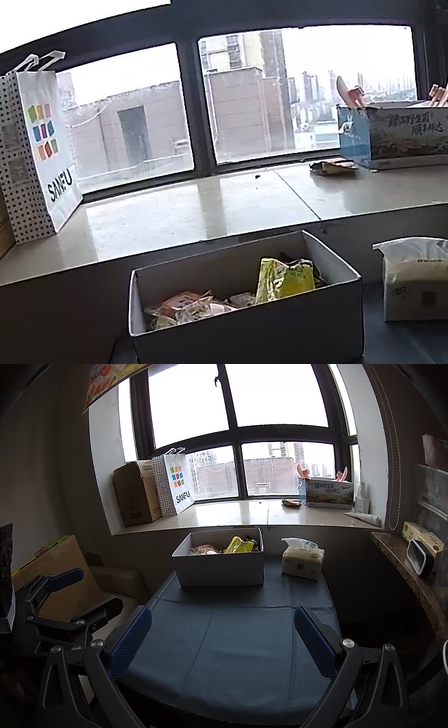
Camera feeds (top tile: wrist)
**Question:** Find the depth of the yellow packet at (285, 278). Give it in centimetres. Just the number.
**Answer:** 56

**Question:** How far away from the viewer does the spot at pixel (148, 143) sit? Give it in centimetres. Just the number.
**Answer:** 124

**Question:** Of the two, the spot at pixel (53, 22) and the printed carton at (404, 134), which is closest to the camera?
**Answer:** printed carton at (404, 134)

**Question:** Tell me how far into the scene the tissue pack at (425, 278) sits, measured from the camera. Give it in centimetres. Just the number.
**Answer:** 54

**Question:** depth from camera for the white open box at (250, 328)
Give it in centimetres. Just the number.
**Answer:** 47

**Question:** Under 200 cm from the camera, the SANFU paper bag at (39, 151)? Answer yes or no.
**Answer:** yes

